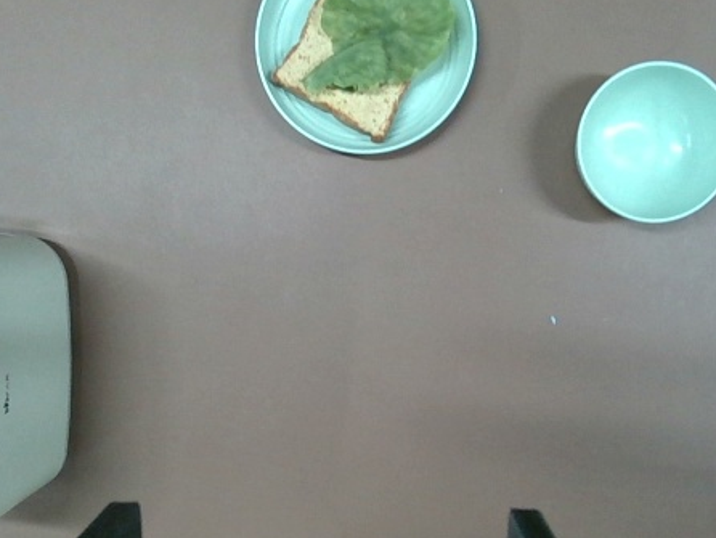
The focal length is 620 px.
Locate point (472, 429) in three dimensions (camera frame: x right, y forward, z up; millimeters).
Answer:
(113, 602, -158)

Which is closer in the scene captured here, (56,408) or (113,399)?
(56,408)

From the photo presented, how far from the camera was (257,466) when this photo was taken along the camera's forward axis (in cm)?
61.3

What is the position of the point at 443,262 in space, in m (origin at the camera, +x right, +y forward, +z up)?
(0.082, 0.599, 0.006)

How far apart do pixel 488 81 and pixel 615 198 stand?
0.524 ft

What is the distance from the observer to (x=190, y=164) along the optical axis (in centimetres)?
60.7

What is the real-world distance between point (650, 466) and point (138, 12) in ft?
2.167

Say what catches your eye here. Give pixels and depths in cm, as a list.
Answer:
- green bowl [655, 142]: 57.2 cm
- plate [283, 12]: 58.6 cm

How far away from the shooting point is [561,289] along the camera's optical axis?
59.4 centimetres

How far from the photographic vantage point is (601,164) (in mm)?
574

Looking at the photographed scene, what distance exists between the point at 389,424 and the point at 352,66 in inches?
13.22

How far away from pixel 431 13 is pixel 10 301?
433mm

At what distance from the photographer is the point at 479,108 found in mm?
592

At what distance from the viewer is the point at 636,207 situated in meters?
0.566

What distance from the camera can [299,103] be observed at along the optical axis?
0.587 m

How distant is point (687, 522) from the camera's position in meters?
0.595
